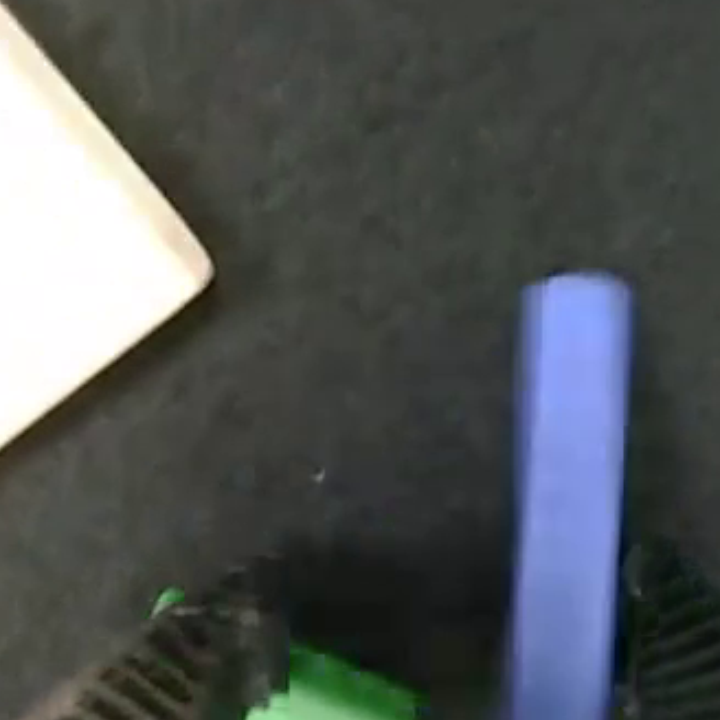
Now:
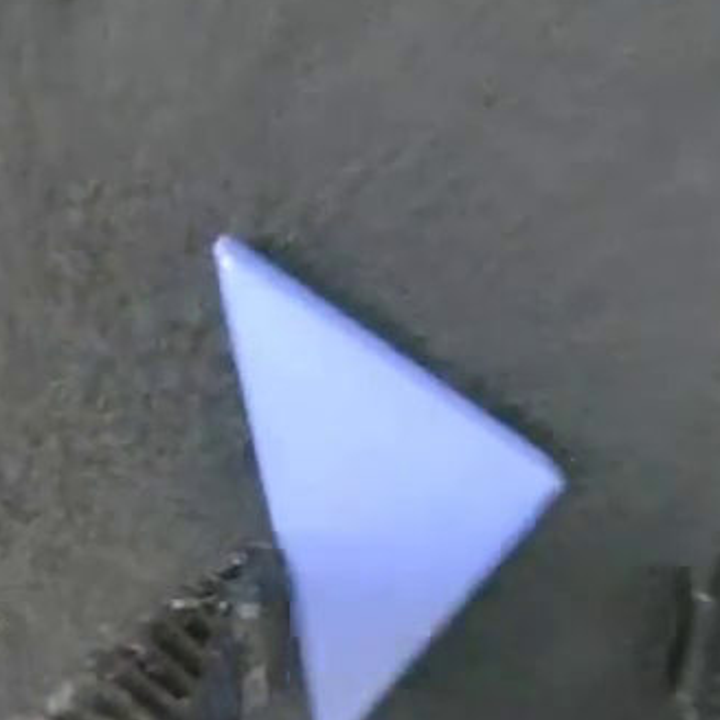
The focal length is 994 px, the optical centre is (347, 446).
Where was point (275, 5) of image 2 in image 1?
out of view
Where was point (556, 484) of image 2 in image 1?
moved
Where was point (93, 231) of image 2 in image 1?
[590, 52]
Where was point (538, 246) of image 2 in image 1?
out of view
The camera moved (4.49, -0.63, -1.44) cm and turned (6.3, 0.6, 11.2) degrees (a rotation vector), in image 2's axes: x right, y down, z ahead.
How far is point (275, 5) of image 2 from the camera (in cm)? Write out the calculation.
Same point in image 1: out of view, so can't triangulate
Depth ~ 10.8 cm
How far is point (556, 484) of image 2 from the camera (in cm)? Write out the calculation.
Same point in image 1: it moved, so can't triangulate
Depth ~ 12.5 cm
